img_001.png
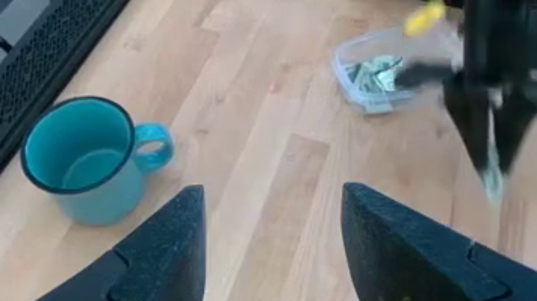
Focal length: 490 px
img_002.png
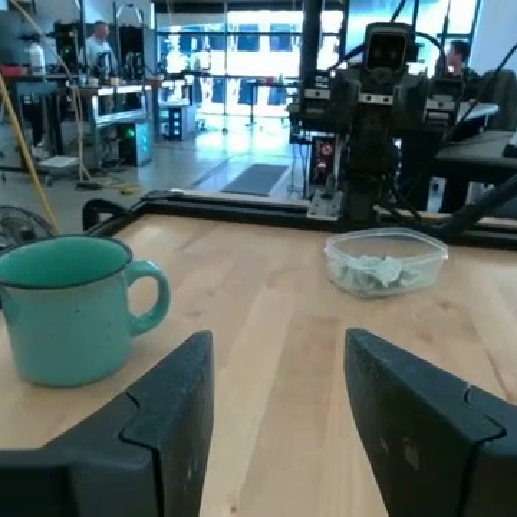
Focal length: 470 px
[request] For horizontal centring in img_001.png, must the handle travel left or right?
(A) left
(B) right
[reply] B
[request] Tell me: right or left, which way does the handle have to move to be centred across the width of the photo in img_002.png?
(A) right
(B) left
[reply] A
